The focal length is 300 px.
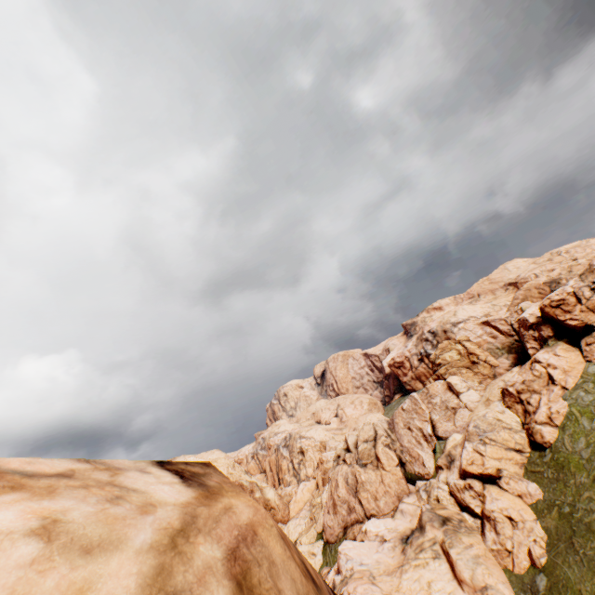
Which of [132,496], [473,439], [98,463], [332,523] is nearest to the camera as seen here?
[132,496]

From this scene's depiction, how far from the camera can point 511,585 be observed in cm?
1988

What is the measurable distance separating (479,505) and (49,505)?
33.4m

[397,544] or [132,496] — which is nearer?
[132,496]

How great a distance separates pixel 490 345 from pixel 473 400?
8.34 meters

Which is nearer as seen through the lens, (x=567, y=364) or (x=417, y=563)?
(x=417, y=563)

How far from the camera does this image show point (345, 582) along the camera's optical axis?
22.7 metres

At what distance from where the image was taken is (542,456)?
2397cm

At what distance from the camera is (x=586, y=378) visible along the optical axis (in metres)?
24.7

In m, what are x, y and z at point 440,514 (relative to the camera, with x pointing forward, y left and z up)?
(25.48, -12.22, -18.60)

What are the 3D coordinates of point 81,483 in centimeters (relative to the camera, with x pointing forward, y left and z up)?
(133, 96, -83)

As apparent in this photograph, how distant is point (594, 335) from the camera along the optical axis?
85.2 ft

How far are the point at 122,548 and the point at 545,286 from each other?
1751 inches

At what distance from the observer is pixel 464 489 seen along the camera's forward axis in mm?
26047

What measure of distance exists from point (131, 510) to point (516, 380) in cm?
3699

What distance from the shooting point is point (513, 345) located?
35.4 metres

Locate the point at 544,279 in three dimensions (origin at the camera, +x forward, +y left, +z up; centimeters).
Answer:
(3525, -2925, 215)

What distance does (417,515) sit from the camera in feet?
91.8

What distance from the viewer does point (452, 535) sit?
2272cm

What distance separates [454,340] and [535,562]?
83.2ft

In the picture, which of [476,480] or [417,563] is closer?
[417,563]

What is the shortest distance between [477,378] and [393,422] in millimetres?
11602

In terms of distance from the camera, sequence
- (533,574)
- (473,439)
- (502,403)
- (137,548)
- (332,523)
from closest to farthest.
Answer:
1. (137,548)
2. (533,574)
3. (473,439)
4. (502,403)
5. (332,523)
